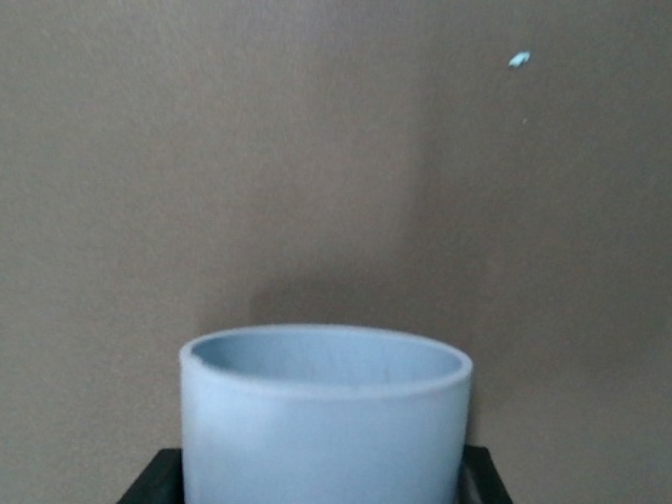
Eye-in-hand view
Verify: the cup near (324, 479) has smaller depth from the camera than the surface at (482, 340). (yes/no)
yes

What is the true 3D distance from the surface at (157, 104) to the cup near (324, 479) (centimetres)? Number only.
13.5

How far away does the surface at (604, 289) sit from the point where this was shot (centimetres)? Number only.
18.8

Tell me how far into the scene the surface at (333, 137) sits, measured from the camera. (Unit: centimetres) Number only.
18.9

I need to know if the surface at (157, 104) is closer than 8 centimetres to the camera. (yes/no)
no

